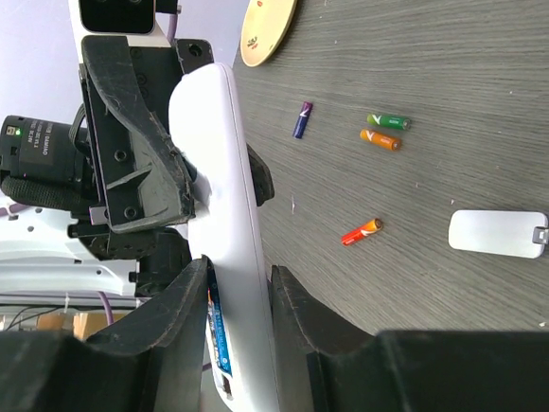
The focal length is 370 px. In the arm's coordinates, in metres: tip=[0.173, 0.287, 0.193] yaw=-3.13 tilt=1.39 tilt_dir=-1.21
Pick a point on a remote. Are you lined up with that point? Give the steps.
Remote: at (222, 169)
Spot straight below the gripper: (494, 296)
Error right in the image ≈ 0.024 m, ignoring height (the point only appears left of the landing spot because of the viewpoint)
Error up in the image ≈ 0.030 m
Image right, in the arm's axes = (cos(yaw), sin(yaw)) = (cos(-3.13), sin(-3.13)) = (-1.000, -0.012)
Image up, in the arm's axes = (-sin(yaw), cos(yaw)) = (0.012, -1.000)
Move = error right × image right + error up × image up = 0.024 × (-1.000, -0.012) + 0.030 × (0.012, -1.000) = (-0.024, -0.030) m
Goal = tip + move = (0.173, 0.287) + (-0.024, -0.030) = (0.149, 0.257) m
Length of the move = √((-0.024)² + (-0.030)²) = 0.038 m
Lined up (within 0.02 m)? 0.038 ≥ 0.02, so no
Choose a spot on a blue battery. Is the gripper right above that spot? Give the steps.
Blue battery: at (219, 330)
Spot straight below the gripper: (494, 296)
Error right in the image ≈ 0.003 m
Error up in the image ≈ -0.023 m
Image right, in the arm's axes = (cos(yaw), sin(yaw)) = (cos(-3.13), sin(-3.13)) = (-1.000, -0.012)
Image up, in the arm's axes = (-sin(yaw), cos(yaw)) = (0.012, -1.000)
Move = error right × image right + error up × image up = 0.003 × (-1.000, -0.012) + (-0.023) × (0.012, -1.000) = (-0.003, 0.023) m
Goal = tip + move = (0.173, 0.287) + (-0.003, 0.023) = (0.170, 0.310) m
Length of the move = √((-0.003)² + 0.023²) = 0.023 m
Lined up (within 0.02 m)? 0.023 ≥ 0.02, so no
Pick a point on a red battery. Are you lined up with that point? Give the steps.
Red battery: at (360, 232)
Spot straight below the gripper: (494, 296)
Error right in the image ≈ -0.096 m
Error up in the image ≈ 0.064 m
Image right, in the arm's axes = (cos(yaw), sin(yaw)) = (cos(-3.13), sin(-3.13)) = (-1.000, -0.012)
Image up, in the arm's axes = (-sin(yaw), cos(yaw)) = (0.012, -1.000)
Move = error right × image right + error up × image up = -0.096 × (-1.000, -0.012) + 0.064 × (0.012, -1.000) = (0.097, -0.063) m
Goal = tip + move = (0.173, 0.287) + (0.097, -0.063) = (0.270, 0.224) m
Length of the move = √(0.097² + (-0.063)²) = 0.116 m
Lined up (within 0.02 m)? 0.116 ≥ 0.02, so no
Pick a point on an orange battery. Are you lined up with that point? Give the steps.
Orange battery: at (379, 139)
Spot straight below the gripper: (494, 296)
Error right in the image ≈ -0.061 m
Error up in the image ≈ 0.138 m
Image right, in the arm's axes = (cos(yaw), sin(yaw)) = (cos(-3.13), sin(-3.13)) = (-1.000, -0.012)
Image up, in the arm's axes = (-sin(yaw), cos(yaw)) = (0.012, -1.000)
Move = error right × image right + error up × image up = -0.061 × (-1.000, -0.012) + 0.138 × (0.012, -1.000) = (0.063, -0.137) m
Goal = tip + move = (0.173, 0.287) + (0.063, -0.137) = (0.236, 0.150) m
Length of the move = √(0.063² + (-0.137)²) = 0.151 m
Lined up (within 0.02 m)? 0.151 ≥ 0.02, so no
